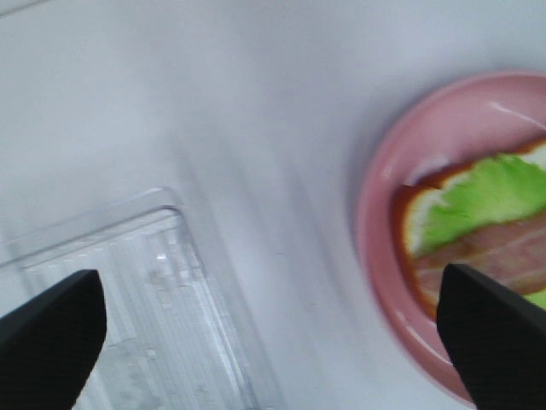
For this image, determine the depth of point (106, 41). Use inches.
11.1 inches.
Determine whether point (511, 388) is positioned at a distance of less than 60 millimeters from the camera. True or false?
False.
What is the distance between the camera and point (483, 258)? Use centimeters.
25.5 centimeters.
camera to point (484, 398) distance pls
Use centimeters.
10.1 centimeters.
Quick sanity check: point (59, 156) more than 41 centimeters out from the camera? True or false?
False.
